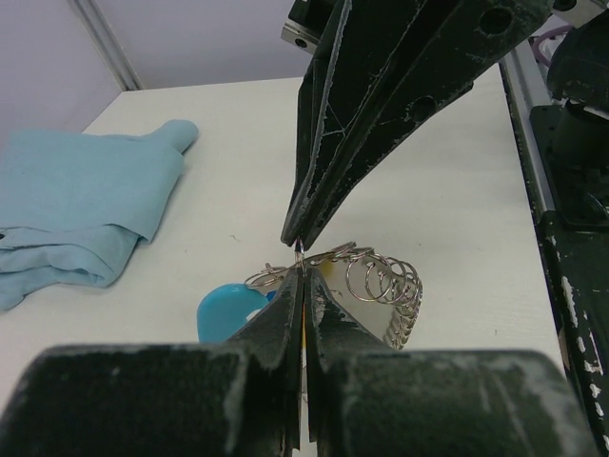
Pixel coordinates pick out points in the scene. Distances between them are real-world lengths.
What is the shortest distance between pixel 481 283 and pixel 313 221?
235 mm

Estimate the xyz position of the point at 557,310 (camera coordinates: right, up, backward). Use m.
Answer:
(0.202, -0.068, -0.301)

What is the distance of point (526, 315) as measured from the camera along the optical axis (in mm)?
300

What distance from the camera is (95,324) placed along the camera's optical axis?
374 mm

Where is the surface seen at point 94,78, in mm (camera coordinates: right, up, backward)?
(-418, 289, -713)

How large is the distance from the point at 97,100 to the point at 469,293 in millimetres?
751

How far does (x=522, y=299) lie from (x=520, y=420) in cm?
32.6

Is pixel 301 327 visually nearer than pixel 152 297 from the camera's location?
Yes

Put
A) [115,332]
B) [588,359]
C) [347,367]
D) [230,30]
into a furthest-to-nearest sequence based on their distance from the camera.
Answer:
[230,30] → [115,332] → [588,359] → [347,367]

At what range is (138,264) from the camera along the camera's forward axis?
0.419 meters

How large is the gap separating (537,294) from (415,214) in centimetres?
13.5

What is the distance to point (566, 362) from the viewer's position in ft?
0.897

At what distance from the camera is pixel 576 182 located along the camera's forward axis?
1.205 ft

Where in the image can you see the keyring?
(381,286)

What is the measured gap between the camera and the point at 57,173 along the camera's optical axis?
481 millimetres

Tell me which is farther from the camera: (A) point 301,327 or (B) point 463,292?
(B) point 463,292

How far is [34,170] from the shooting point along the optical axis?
482mm

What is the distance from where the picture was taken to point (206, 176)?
0.504 metres
